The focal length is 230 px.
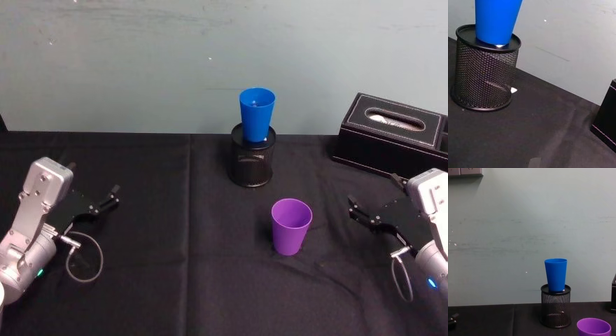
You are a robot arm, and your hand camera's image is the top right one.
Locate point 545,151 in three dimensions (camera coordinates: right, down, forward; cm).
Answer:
(1.9, 8.8, 29.8)

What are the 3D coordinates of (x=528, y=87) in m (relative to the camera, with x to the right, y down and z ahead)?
(-0.005, 0.007, 0.430)

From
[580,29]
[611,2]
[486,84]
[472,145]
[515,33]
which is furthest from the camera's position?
[515,33]

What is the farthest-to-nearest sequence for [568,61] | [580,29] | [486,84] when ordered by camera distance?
[568,61] → [580,29] → [486,84]

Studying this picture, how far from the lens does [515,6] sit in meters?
0.29

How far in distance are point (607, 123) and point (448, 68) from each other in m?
0.28

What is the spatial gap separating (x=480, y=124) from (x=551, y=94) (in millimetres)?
153

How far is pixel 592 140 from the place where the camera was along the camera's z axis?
0.34 m

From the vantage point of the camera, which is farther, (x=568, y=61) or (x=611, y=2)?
(x=568, y=61)

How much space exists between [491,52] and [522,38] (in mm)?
490

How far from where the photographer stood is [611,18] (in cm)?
60.6

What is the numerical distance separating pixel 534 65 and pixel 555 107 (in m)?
0.41

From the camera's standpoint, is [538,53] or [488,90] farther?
[538,53]

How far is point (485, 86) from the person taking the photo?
32.4 centimetres

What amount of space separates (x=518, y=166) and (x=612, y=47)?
1.575ft

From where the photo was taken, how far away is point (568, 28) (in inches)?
26.72

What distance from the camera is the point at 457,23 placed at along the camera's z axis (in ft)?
2.90

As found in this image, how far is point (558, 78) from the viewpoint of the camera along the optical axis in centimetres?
75.7

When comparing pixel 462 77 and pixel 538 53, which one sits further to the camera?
pixel 538 53

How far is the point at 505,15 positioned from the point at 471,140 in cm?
15.6

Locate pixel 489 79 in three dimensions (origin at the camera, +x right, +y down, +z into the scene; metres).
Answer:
(-0.055, -0.005, 0.319)

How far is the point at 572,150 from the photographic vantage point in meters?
0.31

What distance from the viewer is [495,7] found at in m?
0.28
